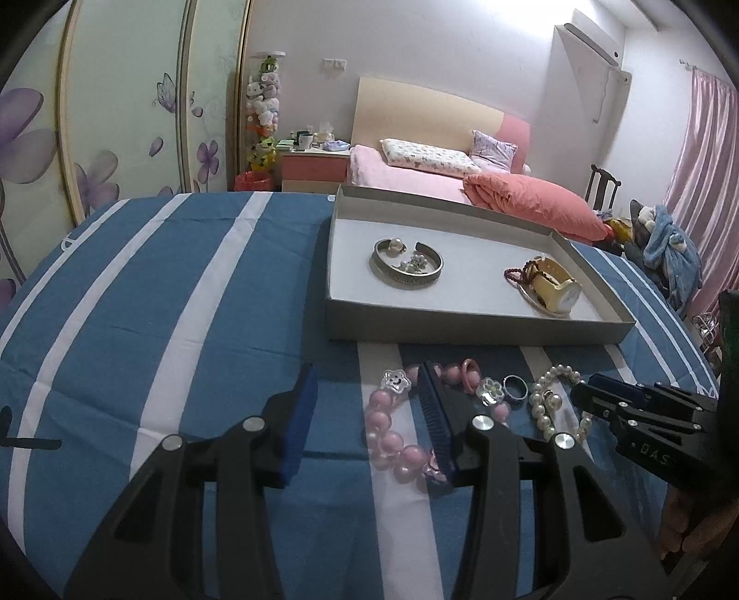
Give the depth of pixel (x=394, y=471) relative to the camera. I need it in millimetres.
126 millimetres
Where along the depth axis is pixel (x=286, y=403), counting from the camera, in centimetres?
8.8 centimetres
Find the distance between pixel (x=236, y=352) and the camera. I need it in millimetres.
166 millimetres
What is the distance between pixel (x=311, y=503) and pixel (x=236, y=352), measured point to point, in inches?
4.1 inches
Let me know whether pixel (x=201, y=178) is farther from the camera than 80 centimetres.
Yes
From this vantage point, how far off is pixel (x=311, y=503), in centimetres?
10.8 centimetres
